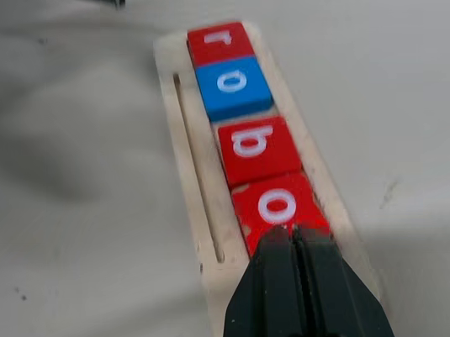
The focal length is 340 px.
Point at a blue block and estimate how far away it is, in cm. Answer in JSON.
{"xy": [234, 88], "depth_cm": 15.9}
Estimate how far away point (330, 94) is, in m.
0.167
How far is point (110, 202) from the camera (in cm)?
14.1
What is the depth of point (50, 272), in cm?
12.7
